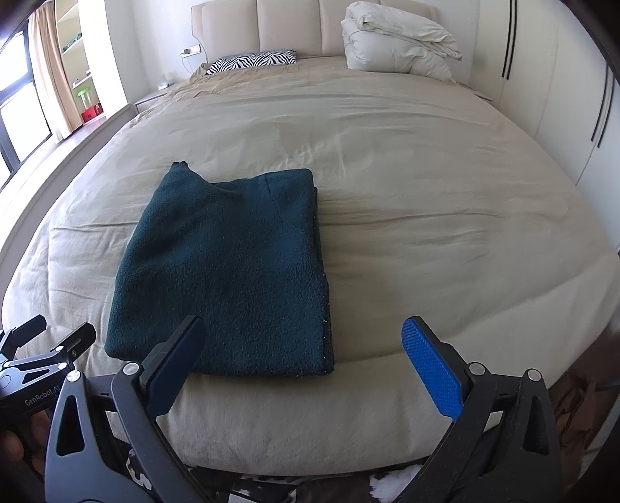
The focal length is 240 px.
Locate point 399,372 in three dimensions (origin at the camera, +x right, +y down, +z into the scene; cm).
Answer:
(7.9, 10.2, 16.9)

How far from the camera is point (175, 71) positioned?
1.394 m

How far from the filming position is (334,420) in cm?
14.8

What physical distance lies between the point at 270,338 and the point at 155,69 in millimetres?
2368

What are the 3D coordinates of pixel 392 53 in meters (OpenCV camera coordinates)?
(0.432, -0.952, 0.820)

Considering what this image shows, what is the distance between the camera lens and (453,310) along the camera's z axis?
0.651ft

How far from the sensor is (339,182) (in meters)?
0.327

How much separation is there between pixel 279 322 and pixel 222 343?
0.052 metres

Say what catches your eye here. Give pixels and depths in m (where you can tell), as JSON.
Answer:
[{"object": "padded headboard", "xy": [287, 22]}, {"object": "bundled white duvet", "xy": [395, 43]}, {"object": "zebra-print pillow", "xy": [251, 61], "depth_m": 1.135}]

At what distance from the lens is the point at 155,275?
22.4 cm

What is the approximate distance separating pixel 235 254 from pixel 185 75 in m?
2.118

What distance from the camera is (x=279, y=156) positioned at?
0.377m

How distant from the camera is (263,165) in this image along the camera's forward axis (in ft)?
1.183

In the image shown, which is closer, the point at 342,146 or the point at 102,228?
the point at 102,228

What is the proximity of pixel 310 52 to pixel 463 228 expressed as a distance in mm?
1676

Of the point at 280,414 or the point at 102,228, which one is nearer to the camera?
the point at 280,414

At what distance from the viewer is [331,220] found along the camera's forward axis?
0.914 ft

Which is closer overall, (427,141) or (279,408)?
(279,408)
